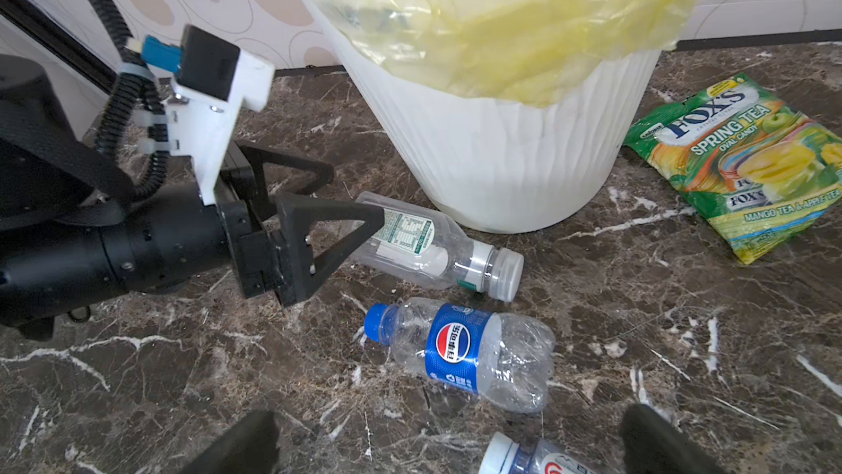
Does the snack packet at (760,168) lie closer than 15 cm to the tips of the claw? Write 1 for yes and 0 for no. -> 0
